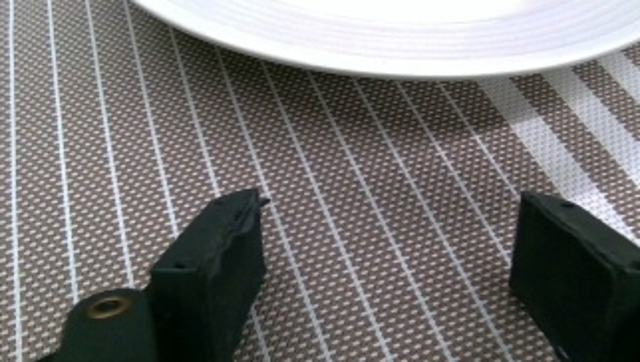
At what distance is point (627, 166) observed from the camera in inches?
4.71

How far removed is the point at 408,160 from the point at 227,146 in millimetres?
53

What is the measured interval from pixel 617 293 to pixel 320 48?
0.07 m

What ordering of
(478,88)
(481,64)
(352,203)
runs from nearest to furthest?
1. (481,64)
2. (352,203)
3. (478,88)

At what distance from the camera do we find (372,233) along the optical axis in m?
0.11

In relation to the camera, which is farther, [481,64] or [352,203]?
[352,203]

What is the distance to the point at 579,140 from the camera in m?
0.12

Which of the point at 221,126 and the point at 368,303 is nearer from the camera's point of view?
the point at 368,303

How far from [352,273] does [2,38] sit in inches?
5.69

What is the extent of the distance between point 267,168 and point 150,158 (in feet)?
0.11

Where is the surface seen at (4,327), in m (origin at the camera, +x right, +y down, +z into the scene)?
(-0.072, 0.034, 0.102)

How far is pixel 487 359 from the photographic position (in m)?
0.09

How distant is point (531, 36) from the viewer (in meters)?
0.11

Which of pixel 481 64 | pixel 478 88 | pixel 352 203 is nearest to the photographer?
pixel 481 64

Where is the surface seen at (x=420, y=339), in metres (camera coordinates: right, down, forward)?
(0.023, 0.036, 0.096)

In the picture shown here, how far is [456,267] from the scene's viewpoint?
0.345ft

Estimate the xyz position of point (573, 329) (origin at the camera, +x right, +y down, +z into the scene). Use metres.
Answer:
(0.043, 0.025, 0.069)

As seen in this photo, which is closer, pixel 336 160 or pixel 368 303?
pixel 368 303

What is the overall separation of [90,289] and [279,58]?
0.232 feet

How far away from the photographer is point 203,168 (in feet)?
0.41

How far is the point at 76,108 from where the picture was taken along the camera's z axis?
13.8 centimetres

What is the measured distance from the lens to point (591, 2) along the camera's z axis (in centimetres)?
11.7

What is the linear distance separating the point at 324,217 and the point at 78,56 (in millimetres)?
102
